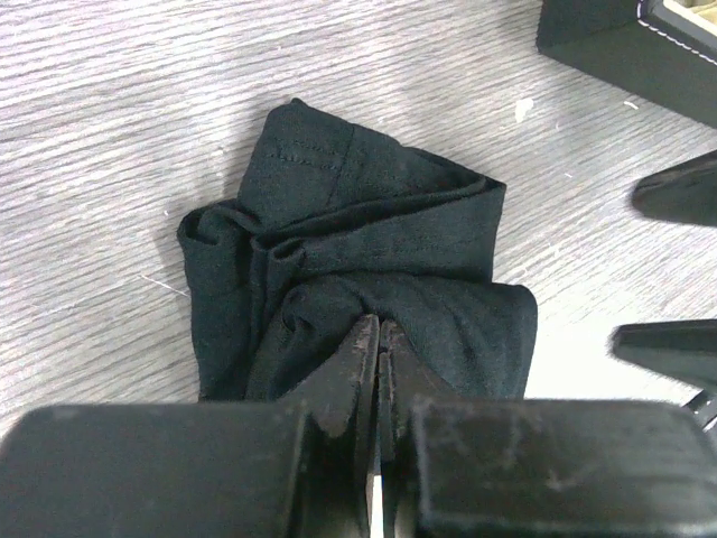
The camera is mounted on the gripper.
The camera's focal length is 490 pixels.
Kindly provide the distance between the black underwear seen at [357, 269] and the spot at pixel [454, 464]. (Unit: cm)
11.6
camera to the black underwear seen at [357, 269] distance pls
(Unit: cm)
14.6
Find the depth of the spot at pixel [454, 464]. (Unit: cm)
3.2
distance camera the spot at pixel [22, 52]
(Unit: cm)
12.1
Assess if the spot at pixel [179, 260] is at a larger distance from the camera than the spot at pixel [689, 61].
nope
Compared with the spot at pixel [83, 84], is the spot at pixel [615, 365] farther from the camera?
yep
